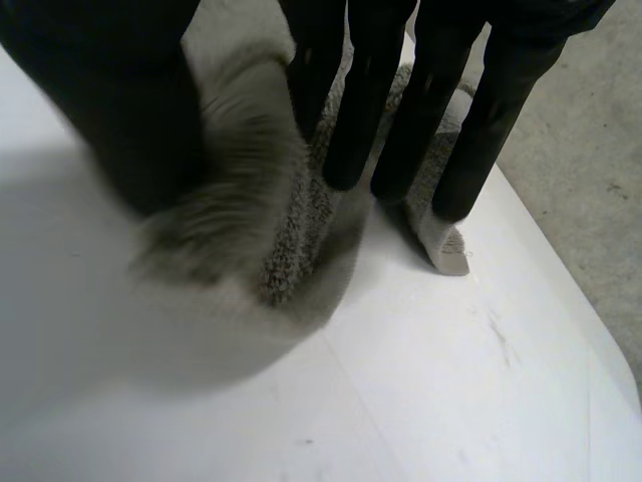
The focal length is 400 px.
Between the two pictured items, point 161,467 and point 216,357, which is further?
point 216,357

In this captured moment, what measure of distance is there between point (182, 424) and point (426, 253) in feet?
0.628

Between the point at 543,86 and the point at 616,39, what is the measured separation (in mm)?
91

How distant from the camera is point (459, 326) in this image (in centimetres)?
24.3

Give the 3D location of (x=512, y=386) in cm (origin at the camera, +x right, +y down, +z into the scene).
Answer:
(12.5, 9.5, 25.2)

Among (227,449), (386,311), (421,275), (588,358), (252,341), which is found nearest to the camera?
(227,449)

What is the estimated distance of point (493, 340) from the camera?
0.265 m

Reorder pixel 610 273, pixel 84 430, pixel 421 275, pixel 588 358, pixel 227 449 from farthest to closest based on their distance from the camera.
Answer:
pixel 610 273
pixel 588 358
pixel 421 275
pixel 227 449
pixel 84 430

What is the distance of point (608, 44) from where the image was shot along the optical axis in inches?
19.82

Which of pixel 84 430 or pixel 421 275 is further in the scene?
pixel 421 275

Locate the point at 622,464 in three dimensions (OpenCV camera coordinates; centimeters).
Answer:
(24.6, 18.3, 31.7)

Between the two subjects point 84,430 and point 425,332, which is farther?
point 425,332

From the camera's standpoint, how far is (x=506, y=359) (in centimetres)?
26.4

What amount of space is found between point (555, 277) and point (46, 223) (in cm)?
54.0

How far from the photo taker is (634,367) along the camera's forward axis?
57.1cm

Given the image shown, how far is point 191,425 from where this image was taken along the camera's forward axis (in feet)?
0.358

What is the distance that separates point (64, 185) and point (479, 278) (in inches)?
10.97

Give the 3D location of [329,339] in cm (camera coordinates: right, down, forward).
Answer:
(0.5, 4.2, 16.2)

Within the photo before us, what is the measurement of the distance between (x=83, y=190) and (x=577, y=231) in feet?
2.087

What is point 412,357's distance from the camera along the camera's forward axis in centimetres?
19.4

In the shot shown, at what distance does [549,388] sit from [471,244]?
0.399 ft

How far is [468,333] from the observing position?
0.247 metres

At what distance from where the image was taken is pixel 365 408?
6.18 inches
